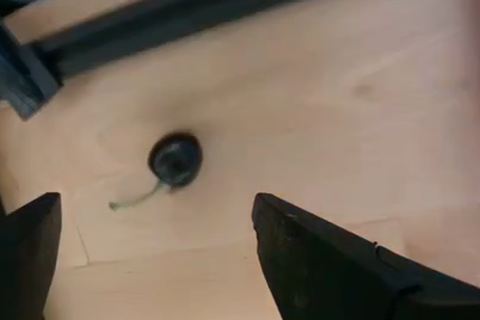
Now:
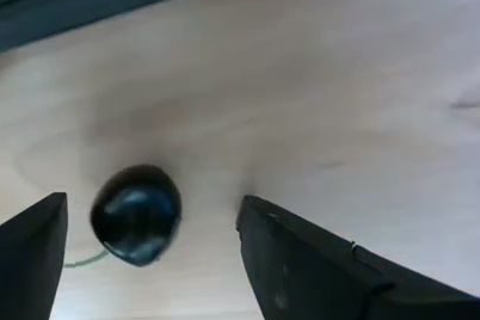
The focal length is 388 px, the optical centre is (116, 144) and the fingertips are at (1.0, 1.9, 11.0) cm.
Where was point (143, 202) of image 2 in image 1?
[178, 151]
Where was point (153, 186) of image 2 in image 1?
[184, 142]
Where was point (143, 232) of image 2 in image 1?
[179, 167]
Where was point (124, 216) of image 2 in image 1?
[167, 159]
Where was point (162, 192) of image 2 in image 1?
[190, 145]
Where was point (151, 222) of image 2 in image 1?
[183, 162]
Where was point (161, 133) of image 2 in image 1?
[188, 110]
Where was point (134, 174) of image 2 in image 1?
[172, 137]
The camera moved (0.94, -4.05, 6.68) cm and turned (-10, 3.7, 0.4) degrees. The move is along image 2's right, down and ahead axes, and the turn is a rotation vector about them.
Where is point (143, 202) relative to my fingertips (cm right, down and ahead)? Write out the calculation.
Same point in image 1: (178, 151)
Lens distortion: small
With the camera's turn undone = (178, 151) rotated by (10, -3.7, -0.4) degrees = (153, 83)
Parallax in y = 83 - 202 = -119 px
Pixels from centre = 83 - 144 = -61 px
Depth = (focal length * move down - pixels from centre * move ahead) / parallax = (388 * (-4.05) - (-61) * 6.68) / (-119) = (-1571.4 - (-407.48)) / (-119) = -1163.92 / (-119) = 9.8 cm
Right of the camera = (x - centre x) * depth / focal length = (143 - 116) * 9.8 / 388 = 0.7 cm
Down from the camera = (y - centre y) * depth / focal length = (202 - 144) * 9.8 / 388 = 1.5 cm
From the fingertips = (right, down, depth) - fingertips = (0.7, 1.5, 9.8) - (1.0, 1.9, 11.0) = (-0.3, -0.4, -1.2) cm
Between the fingers? yes
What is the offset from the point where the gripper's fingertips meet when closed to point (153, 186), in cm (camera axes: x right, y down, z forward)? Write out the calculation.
Same point in image 1: (184, 142)
Lens distortion: small
With the camera's turn undone = (184, 142) rotated by (10, -3.7, -0.4) degrees = (159, 73)
Parallax in y = 73 - 186 = -113 px
Pixels from centre = 73 - 144 = -71 px
Depth = (focal length * move down - pixels from centre * move ahead) / parallax = (388 * (-4.05) - (-71) * 6.68) / (-113) = (-1571.4 - (-474.28)) / (-113) = -1097.12 / (-113) = 9.7 cm
Right of the camera = (x - centre x) * depth / focal length = (153 - 116) * 9.7 / 388 = 0.9 cm
Down from the camera = (y - centre y) * depth / focal length = (186 - 144) * 9.7 / 388 = 1.1 cm
From the fingertips = (right, down, depth) - fingertips = (0.9, 1.1, 9.7) - (1.0, 1.9, 11.0) = (-0.1, -0.8, -1.3) cm
Between the fingers? maybe
